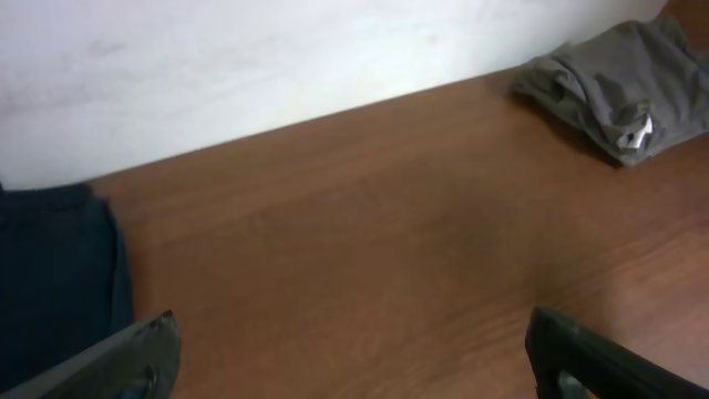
Q: Tell me whether the navy cloth at pixel [64, 278] is left or right of the end effector. Reply in plain English.
A: Aligning the TCP with the navy cloth at pixel [64, 278] requires a shift to the left.
Q: How far ahead of your fingertips is the navy cloth at pixel [64, 278], counting only the way the gripper faces? Reply in plain English.
A: Measured along the approach axis, the fingertips are short of the navy cloth at pixel [64, 278] by 0.212m.
